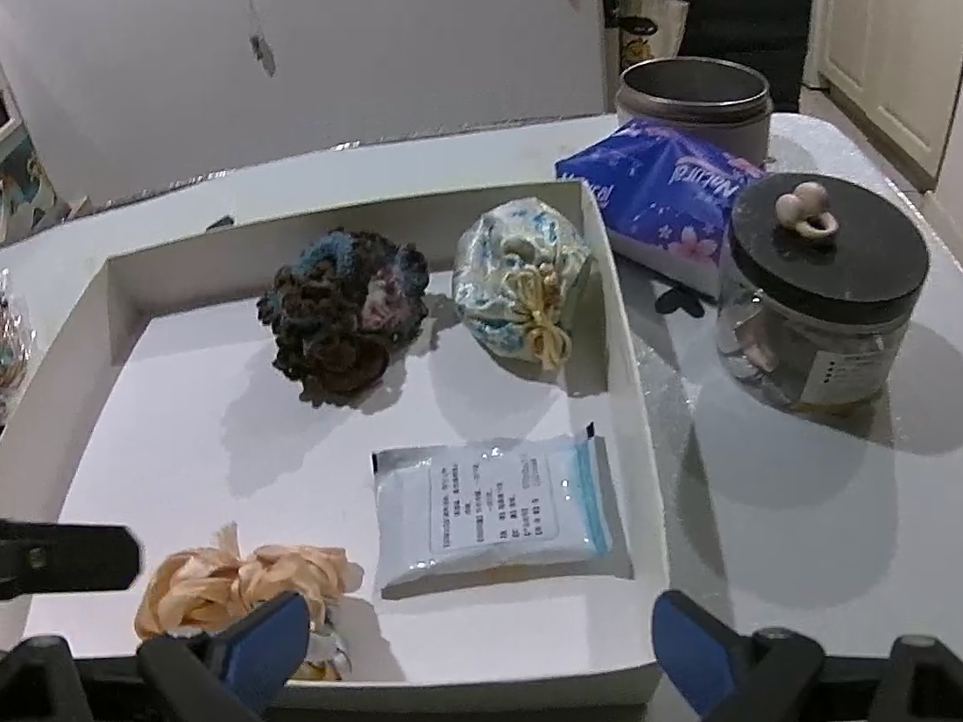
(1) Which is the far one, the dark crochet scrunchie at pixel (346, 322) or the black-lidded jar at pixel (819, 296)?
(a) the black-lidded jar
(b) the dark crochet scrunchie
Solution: (b)
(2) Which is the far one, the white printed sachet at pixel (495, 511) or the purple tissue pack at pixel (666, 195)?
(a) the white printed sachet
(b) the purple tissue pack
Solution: (b)
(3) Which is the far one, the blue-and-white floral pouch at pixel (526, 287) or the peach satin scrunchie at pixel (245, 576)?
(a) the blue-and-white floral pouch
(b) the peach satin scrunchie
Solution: (a)
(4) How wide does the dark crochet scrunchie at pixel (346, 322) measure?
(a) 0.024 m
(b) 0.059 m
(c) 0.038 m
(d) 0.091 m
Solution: (d)
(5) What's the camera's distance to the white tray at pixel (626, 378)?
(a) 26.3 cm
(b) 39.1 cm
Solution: (a)
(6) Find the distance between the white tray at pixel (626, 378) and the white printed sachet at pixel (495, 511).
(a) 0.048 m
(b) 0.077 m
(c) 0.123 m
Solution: (b)
